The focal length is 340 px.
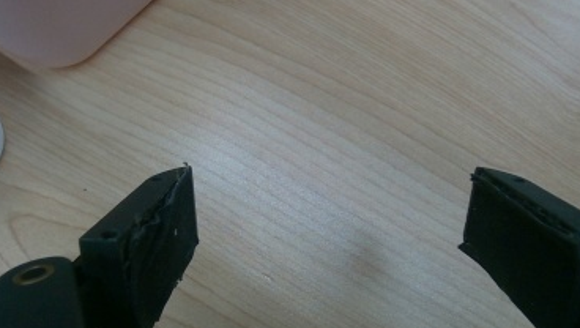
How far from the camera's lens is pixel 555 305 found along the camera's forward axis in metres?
0.07

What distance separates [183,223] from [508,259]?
8.0 cm

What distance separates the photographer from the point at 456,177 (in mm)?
151

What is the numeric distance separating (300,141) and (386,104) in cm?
4.6

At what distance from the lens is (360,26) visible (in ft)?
0.57

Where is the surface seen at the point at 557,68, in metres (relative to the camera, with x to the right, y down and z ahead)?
(0.140, -0.050, 0.173)

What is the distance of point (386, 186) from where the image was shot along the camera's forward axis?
0.15 m

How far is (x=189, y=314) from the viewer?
12.8 centimetres

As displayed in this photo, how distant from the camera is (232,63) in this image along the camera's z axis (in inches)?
6.37

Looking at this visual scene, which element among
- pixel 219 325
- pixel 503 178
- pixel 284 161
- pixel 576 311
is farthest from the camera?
pixel 284 161

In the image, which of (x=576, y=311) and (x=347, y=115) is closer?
(x=576, y=311)

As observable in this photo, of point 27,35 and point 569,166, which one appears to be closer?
point 27,35

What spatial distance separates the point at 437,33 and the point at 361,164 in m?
0.09

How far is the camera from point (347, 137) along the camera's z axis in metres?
0.15

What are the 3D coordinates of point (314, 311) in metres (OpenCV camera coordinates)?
(0.009, 0.056, 0.130)

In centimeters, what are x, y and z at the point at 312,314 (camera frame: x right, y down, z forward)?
(0.9, 5.7, 13.0)

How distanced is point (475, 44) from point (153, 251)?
0.18 metres

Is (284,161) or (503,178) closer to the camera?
(503,178)

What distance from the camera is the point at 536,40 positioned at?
0.18m

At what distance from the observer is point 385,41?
17.1 centimetres

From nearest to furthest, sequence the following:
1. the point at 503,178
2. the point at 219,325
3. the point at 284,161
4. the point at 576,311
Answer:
1. the point at 576,311
2. the point at 503,178
3. the point at 219,325
4. the point at 284,161

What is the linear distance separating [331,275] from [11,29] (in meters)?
0.15

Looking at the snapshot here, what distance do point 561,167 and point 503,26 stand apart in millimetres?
81
